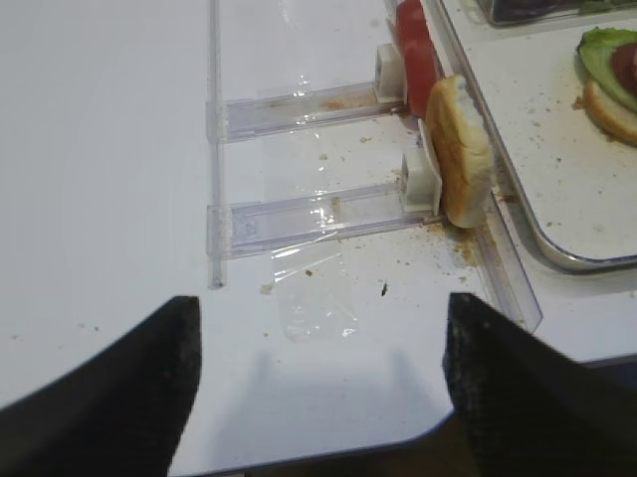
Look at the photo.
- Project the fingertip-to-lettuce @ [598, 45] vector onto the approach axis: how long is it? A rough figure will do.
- 275 mm
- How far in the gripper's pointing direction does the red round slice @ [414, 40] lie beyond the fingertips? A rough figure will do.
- 242 mm
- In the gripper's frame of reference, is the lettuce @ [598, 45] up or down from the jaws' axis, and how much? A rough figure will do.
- up: 55 mm
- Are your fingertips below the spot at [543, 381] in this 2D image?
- no
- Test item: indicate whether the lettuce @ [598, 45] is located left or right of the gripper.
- right
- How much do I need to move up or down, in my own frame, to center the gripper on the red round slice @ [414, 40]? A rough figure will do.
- up: 60 mm
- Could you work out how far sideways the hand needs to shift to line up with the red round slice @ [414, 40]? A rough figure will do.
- right: 65 mm
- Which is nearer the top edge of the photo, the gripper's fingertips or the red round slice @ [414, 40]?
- the red round slice @ [414, 40]
